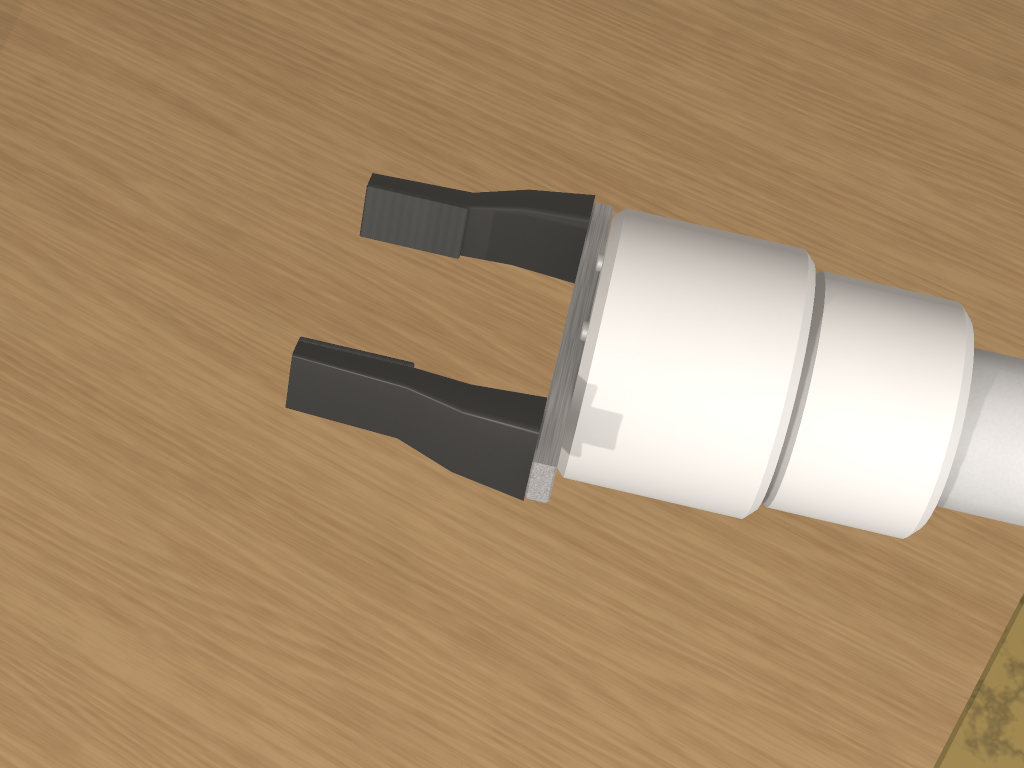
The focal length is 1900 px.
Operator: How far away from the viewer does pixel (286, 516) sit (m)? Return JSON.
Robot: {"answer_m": 1.78}
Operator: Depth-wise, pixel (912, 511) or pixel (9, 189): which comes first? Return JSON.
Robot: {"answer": "pixel (912, 511)"}
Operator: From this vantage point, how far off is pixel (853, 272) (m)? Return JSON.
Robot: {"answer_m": 1.98}
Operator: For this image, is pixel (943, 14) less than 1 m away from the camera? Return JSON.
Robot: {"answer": false}
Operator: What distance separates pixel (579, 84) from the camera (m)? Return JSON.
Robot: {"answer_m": 2.13}
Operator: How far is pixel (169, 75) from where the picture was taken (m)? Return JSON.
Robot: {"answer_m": 2.12}
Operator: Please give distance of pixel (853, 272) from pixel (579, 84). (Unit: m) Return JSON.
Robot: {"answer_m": 0.39}
